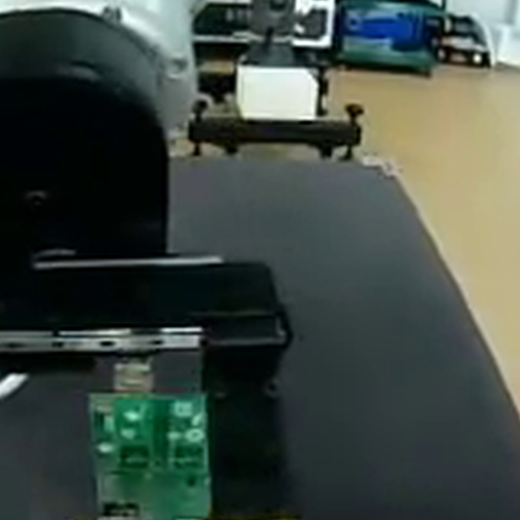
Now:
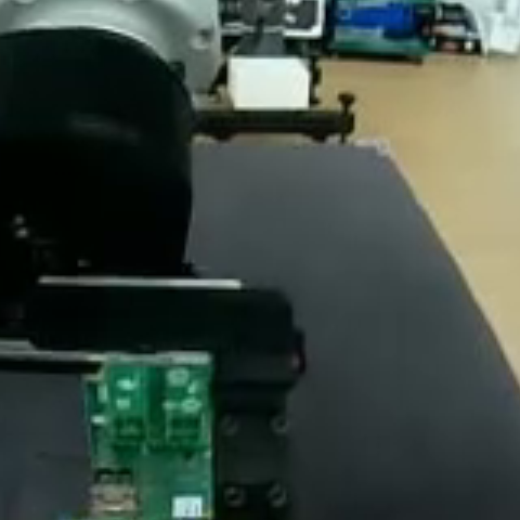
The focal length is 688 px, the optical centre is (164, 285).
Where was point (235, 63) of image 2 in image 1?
[245, 72]
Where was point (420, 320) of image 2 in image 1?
[421, 344]
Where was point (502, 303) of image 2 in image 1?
[504, 319]
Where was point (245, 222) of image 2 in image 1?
[251, 232]
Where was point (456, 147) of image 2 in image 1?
[462, 161]
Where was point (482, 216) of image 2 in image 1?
[486, 231]
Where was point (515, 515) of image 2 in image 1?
out of view
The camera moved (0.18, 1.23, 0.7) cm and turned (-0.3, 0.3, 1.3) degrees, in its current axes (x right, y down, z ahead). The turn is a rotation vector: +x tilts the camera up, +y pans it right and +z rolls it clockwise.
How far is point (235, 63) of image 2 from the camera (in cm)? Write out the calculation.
Match in image 1: (245, 72)
Lens distortion: too large to triangulate
Estimated depth ≈ 244.0 cm
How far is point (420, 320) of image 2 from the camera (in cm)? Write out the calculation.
Match in image 1: (421, 344)
Lens distortion: too large to triangulate
Estimated depth ≈ 52.5 cm
